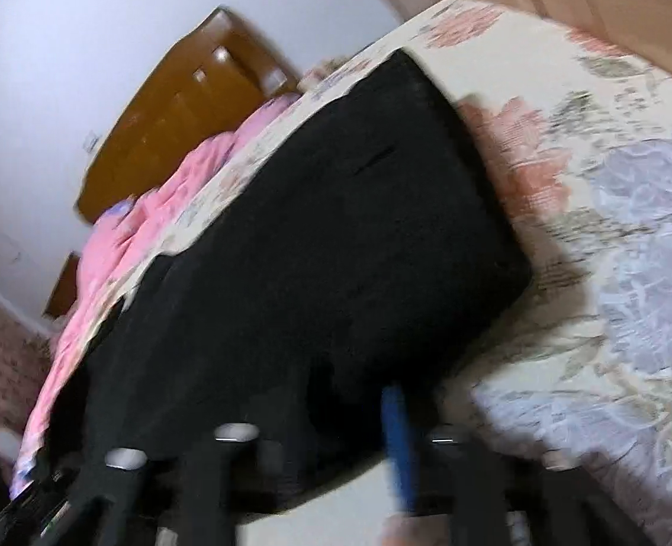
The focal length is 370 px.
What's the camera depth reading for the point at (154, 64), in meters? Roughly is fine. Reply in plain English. Roughly 1.6 meters from the viewpoint.
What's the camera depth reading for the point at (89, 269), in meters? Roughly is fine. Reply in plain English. Roughly 1.7 meters from the viewpoint.
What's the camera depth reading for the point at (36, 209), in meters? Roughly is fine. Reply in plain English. Roughly 2.3 meters from the viewpoint.
